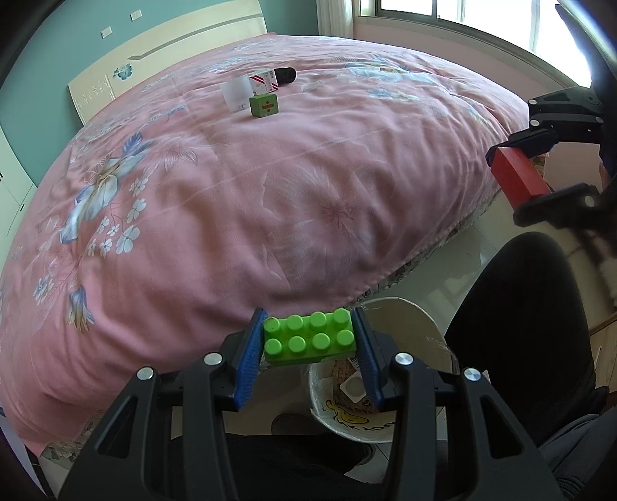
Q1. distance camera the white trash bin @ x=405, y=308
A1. 38.8 cm

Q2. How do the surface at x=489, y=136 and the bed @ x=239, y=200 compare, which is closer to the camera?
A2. The bed @ x=239, y=200

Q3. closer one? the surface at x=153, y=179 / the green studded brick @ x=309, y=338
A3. The green studded brick @ x=309, y=338

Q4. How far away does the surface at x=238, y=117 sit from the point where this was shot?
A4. 28.8 cm

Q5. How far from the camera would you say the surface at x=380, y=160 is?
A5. 21.8 cm

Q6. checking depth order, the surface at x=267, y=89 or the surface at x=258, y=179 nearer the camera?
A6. The surface at x=258, y=179

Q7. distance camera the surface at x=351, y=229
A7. 22.2 cm

